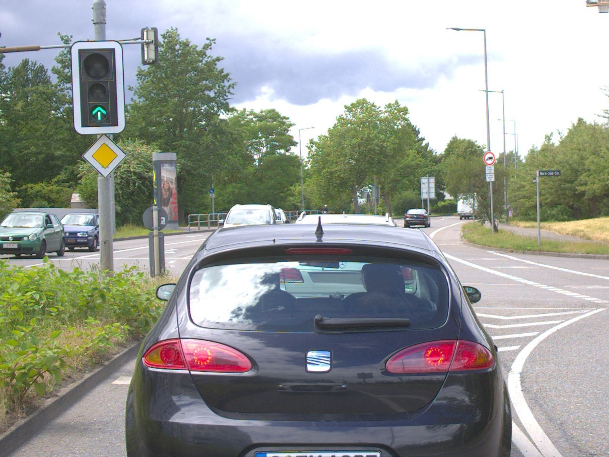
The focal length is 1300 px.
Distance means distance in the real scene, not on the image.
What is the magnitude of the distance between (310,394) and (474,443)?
0.71 meters

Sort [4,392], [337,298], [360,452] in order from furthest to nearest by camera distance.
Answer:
[4,392], [337,298], [360,452]

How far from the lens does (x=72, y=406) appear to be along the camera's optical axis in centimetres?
977

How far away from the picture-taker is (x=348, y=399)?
527 centimetres

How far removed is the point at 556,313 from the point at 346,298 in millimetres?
14431

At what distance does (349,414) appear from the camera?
5.26 metres

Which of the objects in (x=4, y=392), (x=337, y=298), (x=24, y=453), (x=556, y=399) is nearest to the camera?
(x=337, y=298)

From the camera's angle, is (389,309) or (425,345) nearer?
(425,345)

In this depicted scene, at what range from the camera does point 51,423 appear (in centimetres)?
895

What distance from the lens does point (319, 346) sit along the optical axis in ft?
17.5

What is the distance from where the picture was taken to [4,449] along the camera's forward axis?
25.5ft

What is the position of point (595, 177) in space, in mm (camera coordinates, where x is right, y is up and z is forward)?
(17292, 3018, 77252)

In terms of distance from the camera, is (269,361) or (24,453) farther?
(24,453)

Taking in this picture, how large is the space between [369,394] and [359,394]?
4 centimetres

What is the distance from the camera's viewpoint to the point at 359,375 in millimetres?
5283

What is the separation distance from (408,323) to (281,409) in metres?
0.97

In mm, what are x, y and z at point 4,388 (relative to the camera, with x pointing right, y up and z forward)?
(-1984, -1047, 8652)

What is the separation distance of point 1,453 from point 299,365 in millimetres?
3062

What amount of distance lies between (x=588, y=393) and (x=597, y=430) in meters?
1.88

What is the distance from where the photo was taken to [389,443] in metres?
5.14

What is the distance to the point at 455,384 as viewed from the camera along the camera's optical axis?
533cm

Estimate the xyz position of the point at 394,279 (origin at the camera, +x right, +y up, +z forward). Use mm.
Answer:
(386, -217, 5610)

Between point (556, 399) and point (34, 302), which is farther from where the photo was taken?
point (34, 302)
